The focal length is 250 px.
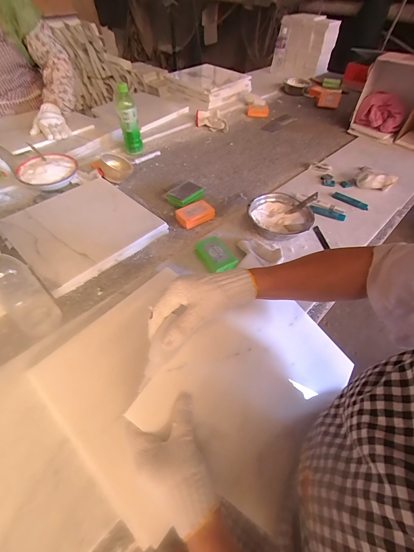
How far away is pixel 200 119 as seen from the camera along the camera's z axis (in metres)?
1.081

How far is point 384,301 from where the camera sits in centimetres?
33.0

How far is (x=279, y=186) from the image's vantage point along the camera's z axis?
33.37 inches

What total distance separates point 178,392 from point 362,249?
329mm

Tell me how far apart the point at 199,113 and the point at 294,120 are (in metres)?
0.431

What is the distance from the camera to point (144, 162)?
87.7 cm

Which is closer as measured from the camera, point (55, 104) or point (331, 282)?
point (331, 282)

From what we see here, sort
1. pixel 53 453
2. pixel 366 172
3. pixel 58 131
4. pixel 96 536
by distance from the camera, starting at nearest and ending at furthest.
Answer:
1. pixel 96 536
2. pixel 53 453
3. pixel 366 172
4. pixel 58 131

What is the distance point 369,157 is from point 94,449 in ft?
4.023

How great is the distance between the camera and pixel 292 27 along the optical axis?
1.492 m

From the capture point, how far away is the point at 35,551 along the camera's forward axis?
305mm

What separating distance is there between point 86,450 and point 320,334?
0.422m

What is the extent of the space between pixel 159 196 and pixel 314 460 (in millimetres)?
707

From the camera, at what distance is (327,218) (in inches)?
27.89

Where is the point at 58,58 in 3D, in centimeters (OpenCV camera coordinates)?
(-52.9, -77.3, 90.6)

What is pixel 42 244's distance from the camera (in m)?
0.586

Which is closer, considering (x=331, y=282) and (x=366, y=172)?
(x=331, y=282)

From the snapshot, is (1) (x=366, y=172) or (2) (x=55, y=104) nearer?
(1) (x=366, y=172)

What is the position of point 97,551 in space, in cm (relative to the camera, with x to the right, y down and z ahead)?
(-13.3, 33.4, 30.9)

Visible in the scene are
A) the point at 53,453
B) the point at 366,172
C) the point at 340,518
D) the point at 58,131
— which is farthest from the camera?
the point at 58,131

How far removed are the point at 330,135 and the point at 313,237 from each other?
67.9 cm

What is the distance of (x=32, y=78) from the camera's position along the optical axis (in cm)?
95.3

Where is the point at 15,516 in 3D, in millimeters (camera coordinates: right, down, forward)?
(-242, 304, 323)
